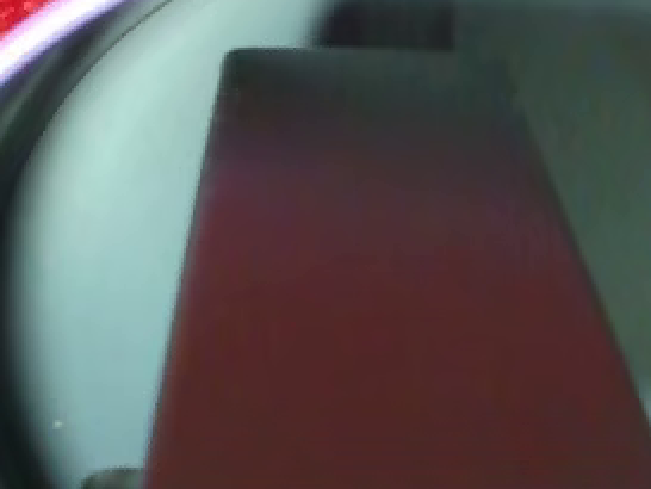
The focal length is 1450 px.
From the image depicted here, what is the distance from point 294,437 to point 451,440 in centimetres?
1.0

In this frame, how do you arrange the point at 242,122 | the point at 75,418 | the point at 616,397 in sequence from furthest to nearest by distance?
1. the point at 75,418
2. the point at 242,122
3. the point at 616,397

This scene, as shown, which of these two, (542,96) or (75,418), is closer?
(542,96)

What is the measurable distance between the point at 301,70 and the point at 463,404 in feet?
0.231

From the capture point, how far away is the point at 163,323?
209mm

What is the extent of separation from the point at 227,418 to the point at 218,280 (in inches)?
0.78

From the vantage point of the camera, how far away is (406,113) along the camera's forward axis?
148 mm

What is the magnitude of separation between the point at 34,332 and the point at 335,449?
125 millimetres

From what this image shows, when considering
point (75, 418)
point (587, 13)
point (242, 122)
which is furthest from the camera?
point (75, 418)

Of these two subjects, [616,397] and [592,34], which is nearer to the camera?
[616,397]

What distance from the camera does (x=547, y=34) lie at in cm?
18.8

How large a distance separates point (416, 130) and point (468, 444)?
56mm

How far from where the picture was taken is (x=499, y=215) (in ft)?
0.410

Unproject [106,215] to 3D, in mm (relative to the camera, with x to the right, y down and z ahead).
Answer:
(-31, -4, 202)

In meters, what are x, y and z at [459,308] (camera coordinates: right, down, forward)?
(0.010, 0.005, 0.110)

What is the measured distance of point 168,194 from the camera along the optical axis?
200mm

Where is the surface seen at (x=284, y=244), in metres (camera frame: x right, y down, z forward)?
(-0.003, 0.000, 0.119)

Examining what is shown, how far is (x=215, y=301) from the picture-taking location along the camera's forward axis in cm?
11.0

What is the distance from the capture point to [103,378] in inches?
8.39

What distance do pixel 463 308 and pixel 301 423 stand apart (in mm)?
20

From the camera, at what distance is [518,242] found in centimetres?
12.1

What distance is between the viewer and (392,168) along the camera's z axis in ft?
0.442
